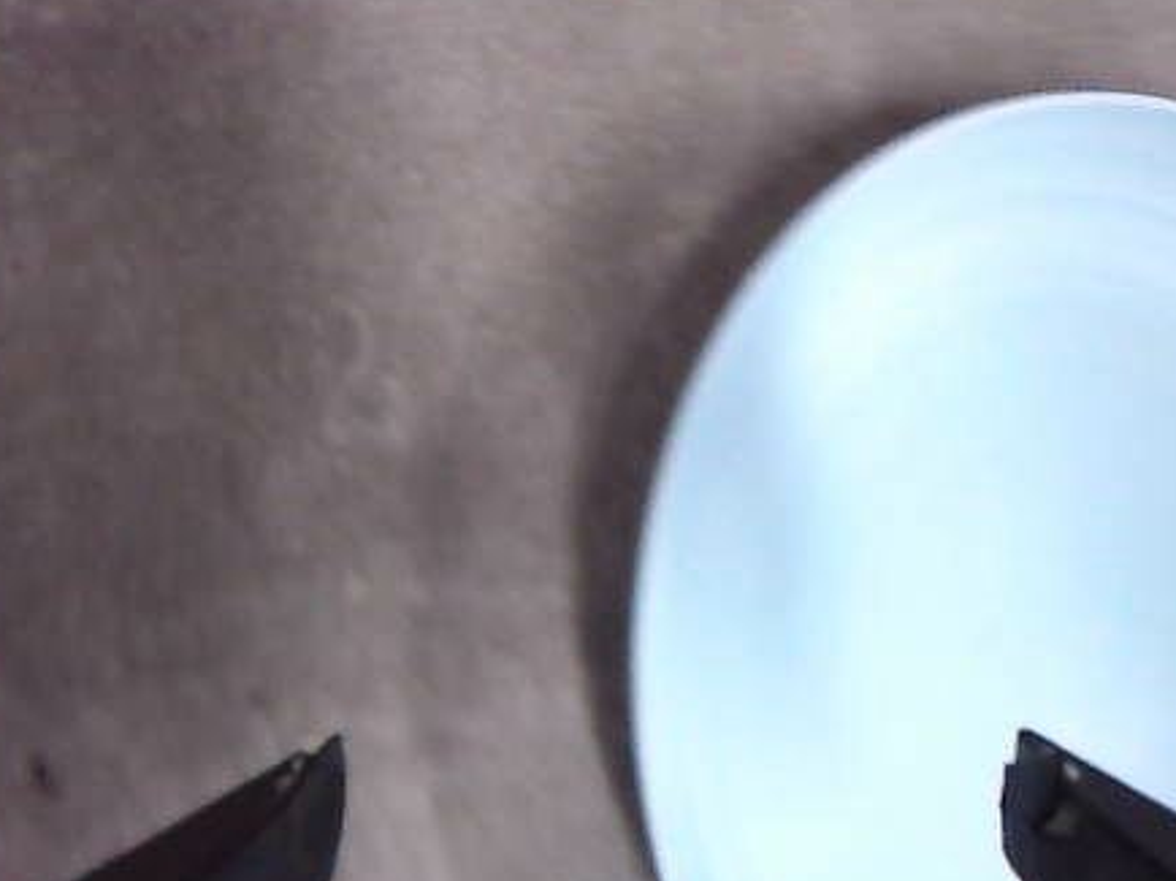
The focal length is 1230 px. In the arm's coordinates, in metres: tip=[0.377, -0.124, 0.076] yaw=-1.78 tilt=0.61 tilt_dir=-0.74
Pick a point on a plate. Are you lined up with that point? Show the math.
Plate: at (1098, 432)
Where the gripper would land, going straight down: (536, 762)
Error right in the picture ≈ 0.108 m
Error up in the picture ≈ 0.061 m
Picture right, in the arm's axes = (cos(yaw), sin(yaw)) = (cos(-1.78), sin(-1.78)) = (-0.208, -0.978)
Picture up, in the arm's axes = (-sin(yaw), cos(yaw)) = (0.978, -0.208)
Move = error right × picture right + error up × picture up = 0.108 × (-0.208, -0.978) + 0.061 × (0.978, -0.208) = (0.037, -0.118) m
Goal = tip + move = (0.377, -0.124) + (0.037, -0.118) = (0.414, -0.242) m
Length of the move = √(0.037² + (-0.118)²) = 0.124 m
Lined up (within 0.02 m)? 0.124 ≥ 0.02, so no
